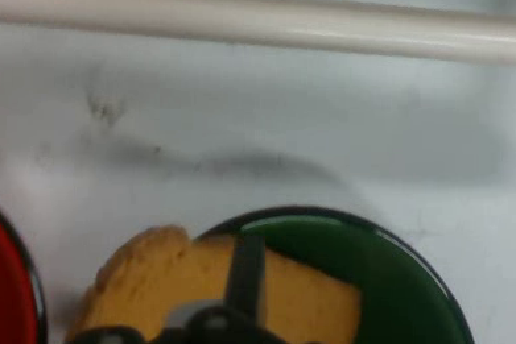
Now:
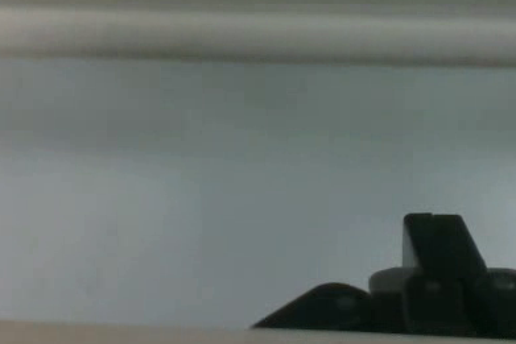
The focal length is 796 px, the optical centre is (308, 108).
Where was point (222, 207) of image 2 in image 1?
out of view
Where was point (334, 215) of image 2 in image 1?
out of view
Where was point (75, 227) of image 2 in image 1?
out of view
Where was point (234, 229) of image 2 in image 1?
out of view
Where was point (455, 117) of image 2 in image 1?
out of view
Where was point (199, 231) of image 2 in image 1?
out of view
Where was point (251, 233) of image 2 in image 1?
out of view
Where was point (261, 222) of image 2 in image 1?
out of view
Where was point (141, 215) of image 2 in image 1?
out of view
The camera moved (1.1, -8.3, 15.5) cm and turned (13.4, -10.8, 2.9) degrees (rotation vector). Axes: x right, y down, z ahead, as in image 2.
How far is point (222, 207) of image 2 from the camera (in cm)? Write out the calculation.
In image 1: out of view, so can't triangulate
Estimated depth ≈ 29.6 cm
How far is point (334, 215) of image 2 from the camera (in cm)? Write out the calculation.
In image 1: out of view, so can't triangulate
Estimated depth ≈ 29.1 cm
